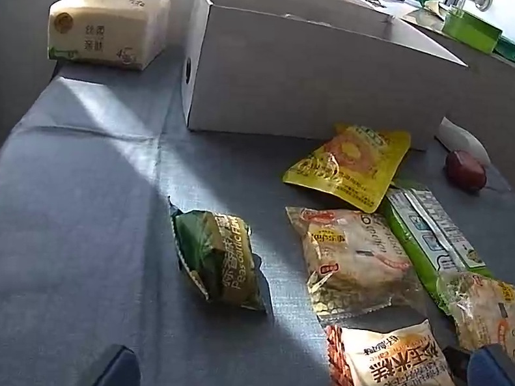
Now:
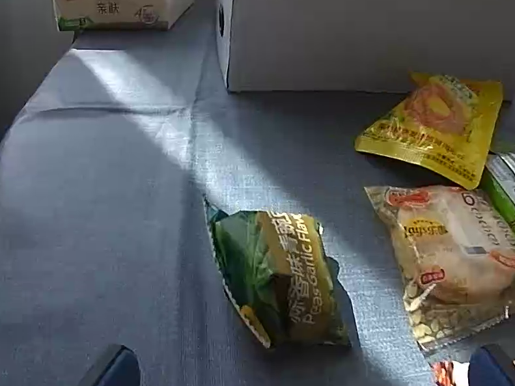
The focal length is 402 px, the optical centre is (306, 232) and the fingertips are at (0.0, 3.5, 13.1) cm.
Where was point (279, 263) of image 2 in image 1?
[217, 243]
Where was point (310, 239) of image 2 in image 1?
[241, 233]
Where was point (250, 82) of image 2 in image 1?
[206, 123]
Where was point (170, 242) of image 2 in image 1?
[138, 235]
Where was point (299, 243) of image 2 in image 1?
[232, 234]
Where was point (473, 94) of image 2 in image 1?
[384, 142]
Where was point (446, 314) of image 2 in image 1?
[340, 297]
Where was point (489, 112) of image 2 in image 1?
[395, 157]
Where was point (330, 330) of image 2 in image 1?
[251, 296]
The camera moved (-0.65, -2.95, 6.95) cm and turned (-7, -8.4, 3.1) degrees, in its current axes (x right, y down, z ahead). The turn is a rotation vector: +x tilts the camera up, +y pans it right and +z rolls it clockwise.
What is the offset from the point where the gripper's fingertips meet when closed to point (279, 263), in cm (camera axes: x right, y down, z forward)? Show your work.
Same point in image 1: (217, 243)
Lens distortion: small
Without the rotation = (217, 243) rotated by (7, 8.4, -3.1) degrees = (277, 197)
Parallax in y = 197 - 263 = -66 px
Pixels from centre = 197 - 232 = -35 px
Depth = (focal length · move down - pixels from centre · move ahead) / parallax = (402 · (-2.95) - (-35) · 6.95) / (-66) = (-1185.9 - (-243.25)) / (-66) = -942.65 / (-66) = 14.3 cm
Right of the camera = (x - centre x) · depth / focal length = (279 - 306) · 14.3 / 402 = -1.0 cm
Down from the camera = (y - centre y) · depth / focal length = (263 - 232) · 14.3 / 402 = 1.1 cm
Offset = (right, down, depth) - fingertips = (-1.0, 1.1, 14.3) - (0.0, 3.5, 13.1) = (-1.0, -2.4, 1.2) cm
Between the fingers? no
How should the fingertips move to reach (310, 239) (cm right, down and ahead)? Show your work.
Same point in image 1: (241, 233)
Lens distortion: small
Without the rotation = (241, 233) rotated by (7, 8.4, -3.1) degrees = (299, 186)
Parallax in y = 186 - 239 = -53 px
Pixels from centre = 186 - 232 = -46 px
Depth = (focal length · move down - pixels from centre · move ahead) / parallax = (402 · (-2.95) - (-46) · 6.95) / (-53) = (-1185.9 - (-319.7)) / (-53) = -866.2 / (-53) = 16.3 cm
Right of the camera = (x - centre x) · depth / focal length = (310 - 306) · 16.3 / 402 = 0.2 cm
Down from the camera = (y - centre y) · depth / focal length = (239 - 232) · 16.3 / 402 = 0.3 cm
Offset = (right, down, depth) - fingertips = (0.2, 0.3, 16.3) - (0.0, 3.5, 13.1) = (0.2, -3.2, 3.2) cm
Between the fingers? no
